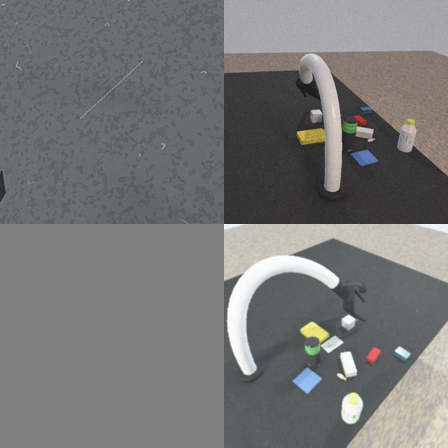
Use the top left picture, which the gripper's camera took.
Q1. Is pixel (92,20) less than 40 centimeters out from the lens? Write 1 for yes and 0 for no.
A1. 1

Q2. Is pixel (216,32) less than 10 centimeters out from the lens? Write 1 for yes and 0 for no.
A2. 0

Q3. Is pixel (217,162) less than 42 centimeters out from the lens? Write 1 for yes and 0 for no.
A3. 1

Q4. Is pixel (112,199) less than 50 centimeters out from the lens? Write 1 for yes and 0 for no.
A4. 1

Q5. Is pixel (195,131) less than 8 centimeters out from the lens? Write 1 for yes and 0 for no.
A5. 0

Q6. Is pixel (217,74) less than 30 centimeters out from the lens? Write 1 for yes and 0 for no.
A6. 1

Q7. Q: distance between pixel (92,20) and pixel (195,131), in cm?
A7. 9.2 centimeters

